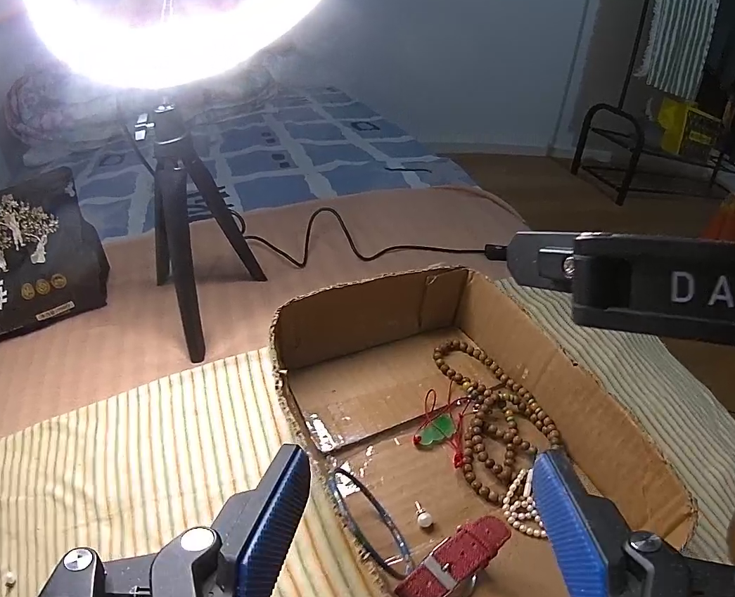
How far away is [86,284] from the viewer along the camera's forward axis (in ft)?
1.150

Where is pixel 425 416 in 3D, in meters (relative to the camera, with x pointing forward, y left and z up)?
(0.279, -0.038, -0.078)

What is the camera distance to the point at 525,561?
0.198 meters

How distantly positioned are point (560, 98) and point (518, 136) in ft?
0.976

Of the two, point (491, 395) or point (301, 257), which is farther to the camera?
point (301, 257)

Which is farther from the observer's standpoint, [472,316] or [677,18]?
[677,18]

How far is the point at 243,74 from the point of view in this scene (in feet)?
2.999

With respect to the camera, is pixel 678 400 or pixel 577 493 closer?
pixel 577 493

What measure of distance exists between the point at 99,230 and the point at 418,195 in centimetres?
44.9

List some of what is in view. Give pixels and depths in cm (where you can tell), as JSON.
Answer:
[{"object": "striped cloth", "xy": [65, 463], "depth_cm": 23.4}, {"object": "tiny pearl", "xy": [9, 579]}]

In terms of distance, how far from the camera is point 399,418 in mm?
277

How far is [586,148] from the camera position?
1.882 m

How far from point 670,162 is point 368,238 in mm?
2384

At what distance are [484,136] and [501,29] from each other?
0.498m

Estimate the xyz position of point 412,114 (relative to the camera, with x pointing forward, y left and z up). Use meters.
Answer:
(1.619, -0.162, 0.736)

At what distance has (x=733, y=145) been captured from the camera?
162.9cm

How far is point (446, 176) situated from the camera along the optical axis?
0.684 meters

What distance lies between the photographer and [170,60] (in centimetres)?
23.7
